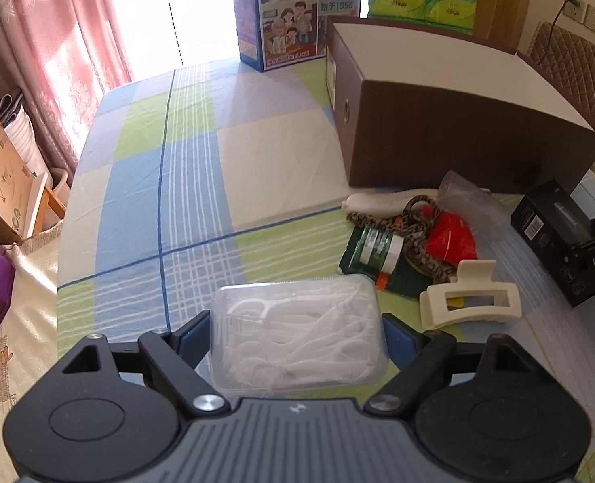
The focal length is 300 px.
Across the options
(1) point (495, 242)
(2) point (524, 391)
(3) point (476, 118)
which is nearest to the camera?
(2) point (524, 391)

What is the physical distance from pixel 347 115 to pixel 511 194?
0.741ft

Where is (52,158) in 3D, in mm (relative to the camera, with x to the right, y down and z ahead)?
(-1257, -431, 1119)

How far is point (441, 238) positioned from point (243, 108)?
319mm

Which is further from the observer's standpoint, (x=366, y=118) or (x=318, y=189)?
(x=318, y=189)

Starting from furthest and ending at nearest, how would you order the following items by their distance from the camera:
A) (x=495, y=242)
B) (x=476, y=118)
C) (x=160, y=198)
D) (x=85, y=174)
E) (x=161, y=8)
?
1. (x=161, y=8)
2. (x=85, y=174)
3. (x=160, y=198)
4. (x=495, y=242)
5. (x=476, y=118)

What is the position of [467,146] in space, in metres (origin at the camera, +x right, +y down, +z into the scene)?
(0.163, -0.092, 0.247)

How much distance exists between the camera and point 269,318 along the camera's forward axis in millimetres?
137

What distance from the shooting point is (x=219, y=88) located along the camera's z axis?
0.439 metres

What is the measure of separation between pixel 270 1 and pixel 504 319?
20.43 inches

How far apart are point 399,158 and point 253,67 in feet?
1.202

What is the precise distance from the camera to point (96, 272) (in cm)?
24.8

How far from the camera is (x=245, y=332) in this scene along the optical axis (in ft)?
0.438

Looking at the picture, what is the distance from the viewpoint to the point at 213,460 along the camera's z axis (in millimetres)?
42

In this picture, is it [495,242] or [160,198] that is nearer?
[495,242]

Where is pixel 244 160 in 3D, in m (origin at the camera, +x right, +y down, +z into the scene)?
(-0.060, -0.092, 0.330)

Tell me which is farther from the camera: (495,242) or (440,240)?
(495,242)

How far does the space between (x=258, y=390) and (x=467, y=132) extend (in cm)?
26.6

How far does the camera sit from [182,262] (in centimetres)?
25.5

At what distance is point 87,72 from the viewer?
97.1 cm

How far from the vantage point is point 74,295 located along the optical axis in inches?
9.18

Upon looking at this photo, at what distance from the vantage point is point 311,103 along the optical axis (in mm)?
400

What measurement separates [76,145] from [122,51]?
533mm
